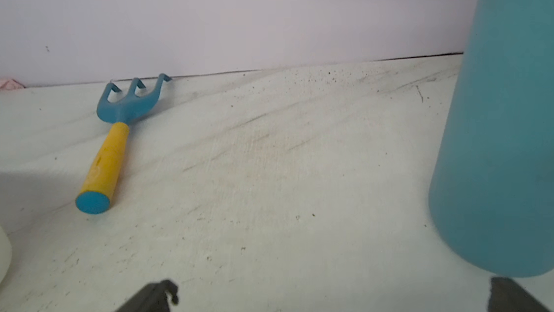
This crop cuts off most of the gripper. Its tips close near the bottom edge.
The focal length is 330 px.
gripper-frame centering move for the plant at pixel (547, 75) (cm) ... 10 to the right and 3 up
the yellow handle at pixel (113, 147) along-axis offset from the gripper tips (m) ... 0.21
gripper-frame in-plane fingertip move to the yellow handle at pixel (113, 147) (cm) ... 21 to the left and 9 down
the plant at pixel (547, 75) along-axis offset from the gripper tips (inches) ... 3
